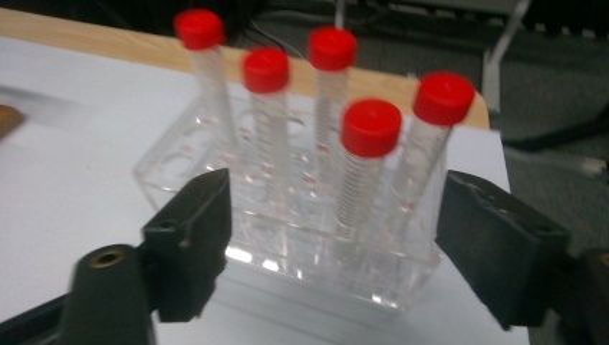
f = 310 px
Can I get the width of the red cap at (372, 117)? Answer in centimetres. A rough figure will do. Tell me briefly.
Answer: Edge to edge, the red cap at (372, 117) spans 2 centimetres.
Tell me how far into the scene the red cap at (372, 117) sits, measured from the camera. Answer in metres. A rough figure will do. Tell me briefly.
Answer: Along the camera's viewing axis, the red cap at (372, 117) is 0.10 metres out.
